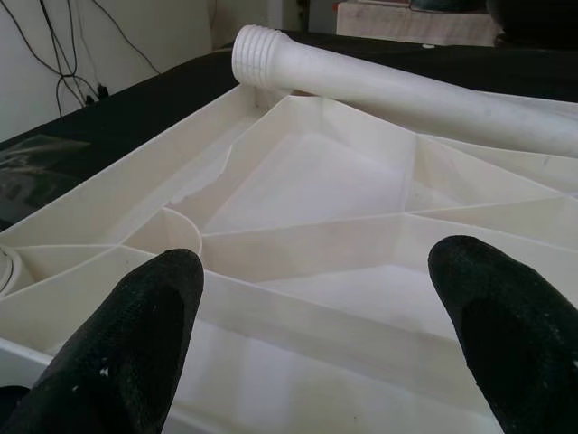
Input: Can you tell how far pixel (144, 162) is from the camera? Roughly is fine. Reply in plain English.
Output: From the viewpoint of this photo, pixel (144, 162) is 9 in away.
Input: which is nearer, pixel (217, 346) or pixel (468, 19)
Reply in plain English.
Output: For pixel (217, 346) versus pixel (468, 19), closer to the camera is pixel (217, 346).
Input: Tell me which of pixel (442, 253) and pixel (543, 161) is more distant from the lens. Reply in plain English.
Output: Of pixel (442, 253) and pixel (543, 161), the one with the larger depth is pixel (543, 161).
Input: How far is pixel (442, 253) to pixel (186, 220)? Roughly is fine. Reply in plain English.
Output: The real-world distance between pixel (442, 253) and pixel (186, 220) is approximately 5 in.
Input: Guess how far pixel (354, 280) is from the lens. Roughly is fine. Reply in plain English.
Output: The distance between the camera and pixel (354, 280) comes out to 7 in.
